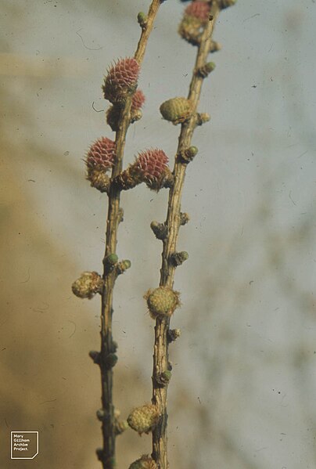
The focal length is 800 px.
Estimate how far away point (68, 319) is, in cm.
30.8
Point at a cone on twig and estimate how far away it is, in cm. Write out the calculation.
Location: (146, 171)
Opposite edges: (115, 182), (166, 164)
Span in pixels = √((166 − 115)² + (182 − 164)²) = 54 px
Real span ≈ 1.9 cm
Distance = focal length × real span ÷ span in pixels = 800 × 1.9 ÷ 54 = 28.1 cm
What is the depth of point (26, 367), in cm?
30.6
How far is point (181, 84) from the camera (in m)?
0.314
